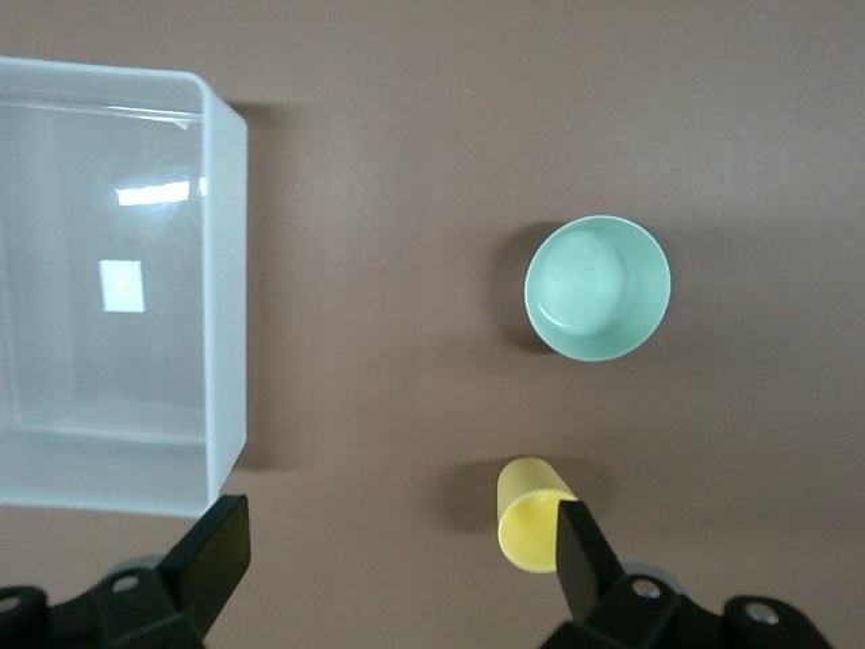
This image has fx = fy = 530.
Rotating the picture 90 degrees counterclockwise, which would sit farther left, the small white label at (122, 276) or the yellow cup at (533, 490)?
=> The small white label
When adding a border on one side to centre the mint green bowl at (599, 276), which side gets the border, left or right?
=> Right
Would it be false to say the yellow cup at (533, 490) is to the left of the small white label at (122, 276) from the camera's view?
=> Yes
